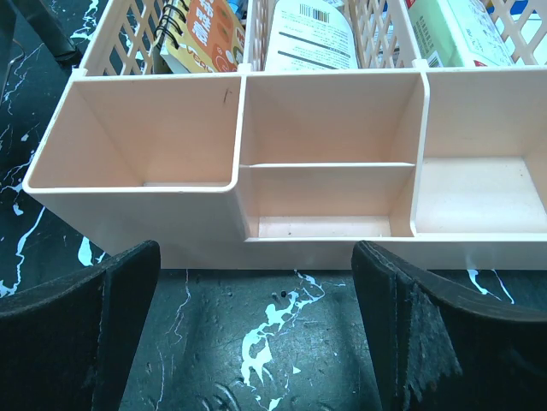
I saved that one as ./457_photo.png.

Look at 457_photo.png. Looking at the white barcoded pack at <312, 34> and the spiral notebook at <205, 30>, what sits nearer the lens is the spiral notebook.
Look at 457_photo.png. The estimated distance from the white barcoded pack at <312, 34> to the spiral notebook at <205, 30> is 3.4 inches.
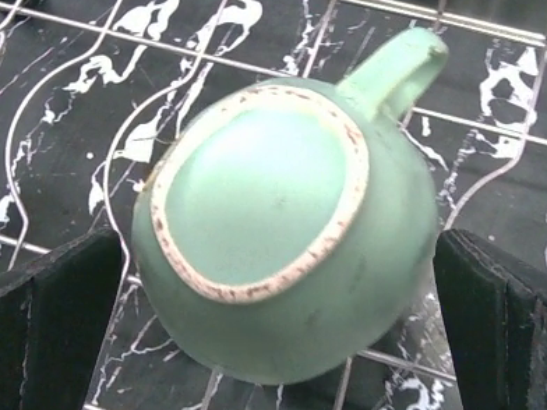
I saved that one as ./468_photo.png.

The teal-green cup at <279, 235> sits 4.6 inches from the camera.
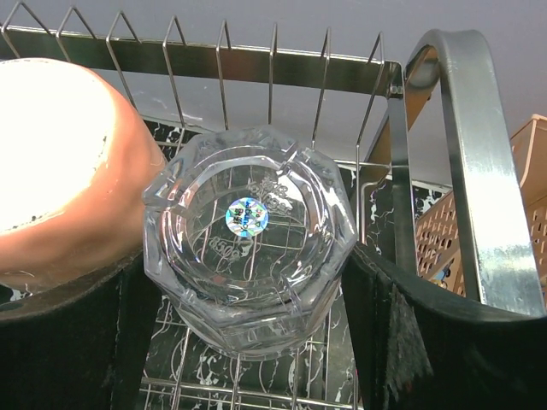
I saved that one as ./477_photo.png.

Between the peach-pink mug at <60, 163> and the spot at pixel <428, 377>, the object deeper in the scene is the peach-pink mug at <60, 163>.
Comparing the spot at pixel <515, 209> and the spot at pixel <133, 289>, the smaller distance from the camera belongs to the spot at pixel <133, 289>.
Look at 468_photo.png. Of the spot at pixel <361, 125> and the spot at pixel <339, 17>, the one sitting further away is the spot at pixel <339, 17>.
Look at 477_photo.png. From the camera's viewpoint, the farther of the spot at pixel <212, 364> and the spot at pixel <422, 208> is the spot at pixel <422, 208>.
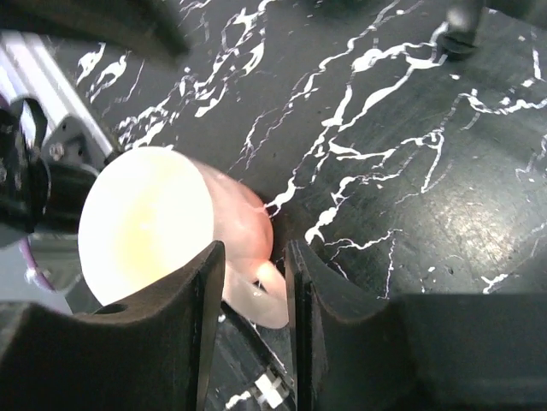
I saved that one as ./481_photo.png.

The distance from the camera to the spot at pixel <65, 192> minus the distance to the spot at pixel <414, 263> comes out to 2.1 inches.
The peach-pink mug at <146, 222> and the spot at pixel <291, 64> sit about 6.1 inches from each other.
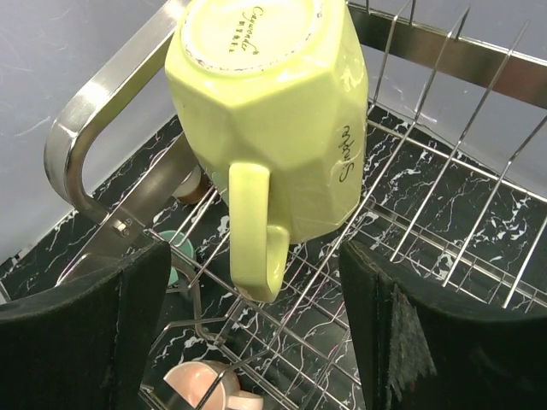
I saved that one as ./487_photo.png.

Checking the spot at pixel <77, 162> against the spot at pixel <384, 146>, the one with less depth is the spot at pixel <77, 162>.
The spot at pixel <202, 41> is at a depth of 4.3 inches.
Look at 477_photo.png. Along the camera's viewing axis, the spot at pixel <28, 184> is 4.0 inches out.
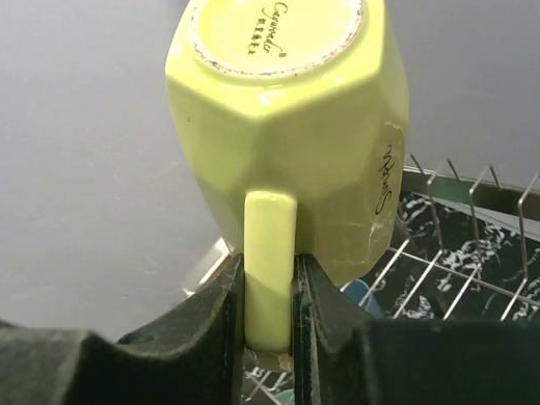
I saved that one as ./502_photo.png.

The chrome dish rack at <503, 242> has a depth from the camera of 24.5 inches.
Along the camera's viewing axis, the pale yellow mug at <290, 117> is 3.9 inches out.
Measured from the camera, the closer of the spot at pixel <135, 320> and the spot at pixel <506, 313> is the spot at pixel <506, 313>.
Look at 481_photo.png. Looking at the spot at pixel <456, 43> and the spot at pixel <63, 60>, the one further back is the spot at pixel <63, 60>.
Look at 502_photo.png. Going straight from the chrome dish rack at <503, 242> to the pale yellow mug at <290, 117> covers 25.3 inches.
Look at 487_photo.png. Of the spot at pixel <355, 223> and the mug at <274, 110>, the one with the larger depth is the spot at pixel <355, 223>.
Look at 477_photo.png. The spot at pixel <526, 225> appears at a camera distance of 4.4 inches.
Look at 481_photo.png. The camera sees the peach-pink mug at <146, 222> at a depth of 7.9 inches.
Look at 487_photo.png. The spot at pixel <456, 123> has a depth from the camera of 21.4 inches.
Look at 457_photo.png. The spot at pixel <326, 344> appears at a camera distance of 7.0 inches.
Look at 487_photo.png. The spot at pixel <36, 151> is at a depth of 22.4 inches.
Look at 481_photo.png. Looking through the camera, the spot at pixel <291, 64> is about 9.9 inches away.
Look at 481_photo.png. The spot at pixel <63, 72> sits 14.1 inches from the camera.
